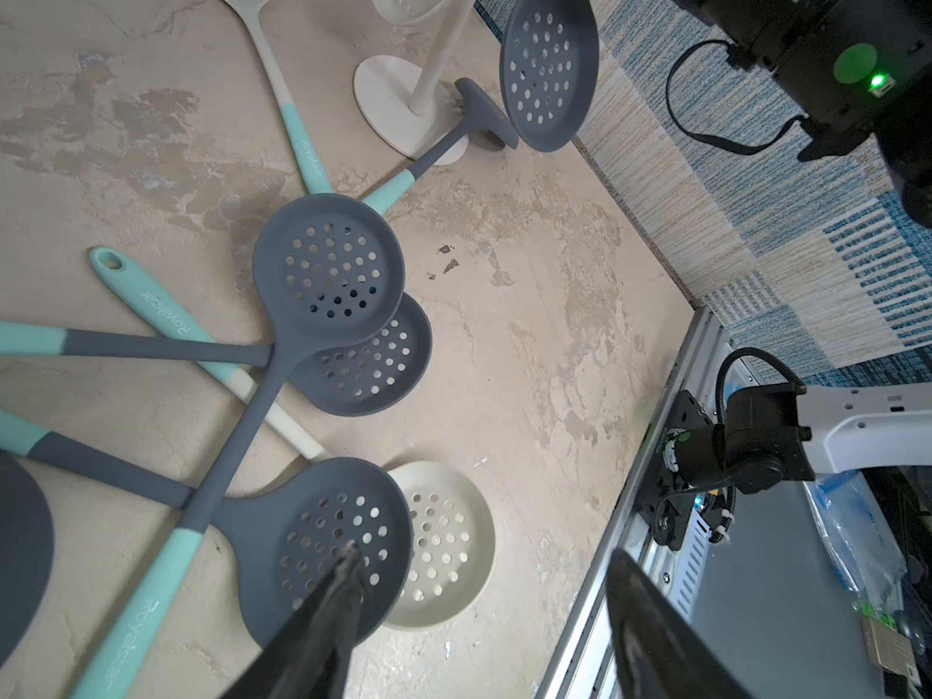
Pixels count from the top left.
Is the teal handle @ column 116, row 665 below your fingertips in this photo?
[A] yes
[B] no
[A] yes
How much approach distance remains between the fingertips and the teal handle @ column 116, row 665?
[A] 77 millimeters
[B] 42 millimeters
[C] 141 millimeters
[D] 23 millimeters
[B] 42 millimeters
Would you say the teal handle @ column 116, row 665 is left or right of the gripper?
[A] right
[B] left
[B] left
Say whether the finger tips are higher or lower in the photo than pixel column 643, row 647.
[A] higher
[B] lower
[A] higher
